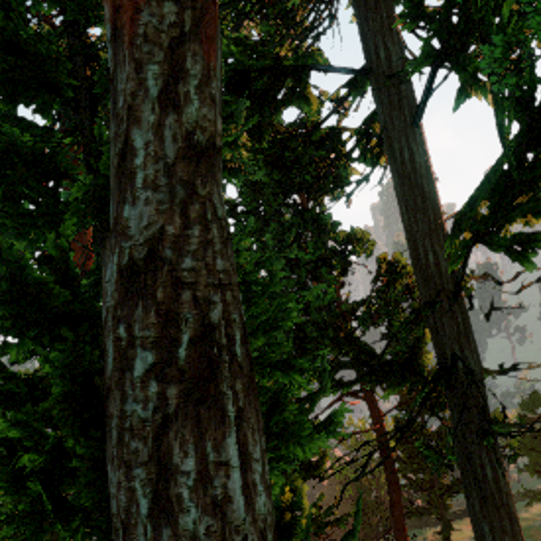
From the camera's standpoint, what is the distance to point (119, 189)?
3531mm

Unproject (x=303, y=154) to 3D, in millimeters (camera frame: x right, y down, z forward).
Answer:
(1376, -4219, 24312)

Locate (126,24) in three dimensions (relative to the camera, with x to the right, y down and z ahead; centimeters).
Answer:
(-78, -134, 375)

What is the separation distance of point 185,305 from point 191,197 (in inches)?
25.2

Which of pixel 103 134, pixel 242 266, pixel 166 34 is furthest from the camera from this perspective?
pixel 242 266

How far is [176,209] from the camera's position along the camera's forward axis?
3409 millimetres

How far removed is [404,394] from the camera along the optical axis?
55952 millimetres

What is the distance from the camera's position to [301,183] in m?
26.0

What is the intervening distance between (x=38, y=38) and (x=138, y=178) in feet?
16.3

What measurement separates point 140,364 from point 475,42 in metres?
18.2

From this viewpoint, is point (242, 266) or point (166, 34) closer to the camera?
point (166, 34)

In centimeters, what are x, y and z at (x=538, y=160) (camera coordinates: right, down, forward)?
(674, -268, 1561)

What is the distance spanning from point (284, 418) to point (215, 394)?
4.41 m

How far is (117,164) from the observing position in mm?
3610

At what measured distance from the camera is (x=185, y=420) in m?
3.00

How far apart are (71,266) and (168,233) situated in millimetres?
3017

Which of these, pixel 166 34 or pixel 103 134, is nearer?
pixel 166 34

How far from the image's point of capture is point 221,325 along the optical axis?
3.22 meters

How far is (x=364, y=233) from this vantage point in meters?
25.6

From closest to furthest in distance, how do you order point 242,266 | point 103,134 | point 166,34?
point 166,34 → point 103,134 → point 242,266

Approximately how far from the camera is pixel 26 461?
5.45 metres

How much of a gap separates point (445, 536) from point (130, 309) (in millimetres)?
59064

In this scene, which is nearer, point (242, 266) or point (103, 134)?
point (103, 134)
